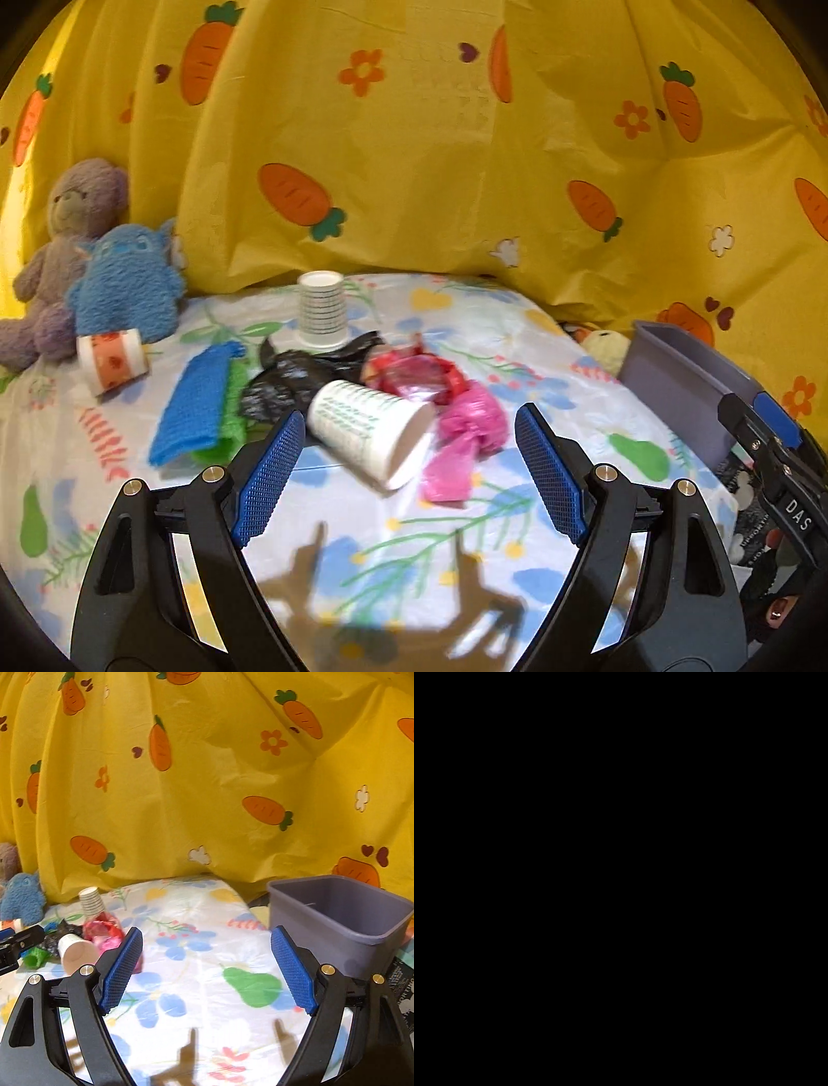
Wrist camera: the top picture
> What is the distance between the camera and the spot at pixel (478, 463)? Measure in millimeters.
The depth is 243 mm.
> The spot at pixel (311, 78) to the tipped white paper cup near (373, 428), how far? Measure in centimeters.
Close to 49.1 cm.
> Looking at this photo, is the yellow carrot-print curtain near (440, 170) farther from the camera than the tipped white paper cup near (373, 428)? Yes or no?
Yes.
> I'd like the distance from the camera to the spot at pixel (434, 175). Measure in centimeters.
41.2 cm, roughly.
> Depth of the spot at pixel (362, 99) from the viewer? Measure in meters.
0.376 m, roughly.
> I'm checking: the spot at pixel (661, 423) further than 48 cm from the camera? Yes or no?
No.
